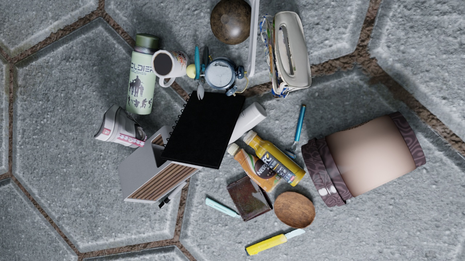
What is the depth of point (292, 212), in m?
0.907
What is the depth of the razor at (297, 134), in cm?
88.0
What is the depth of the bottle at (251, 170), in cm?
92.3
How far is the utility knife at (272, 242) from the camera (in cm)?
96.9
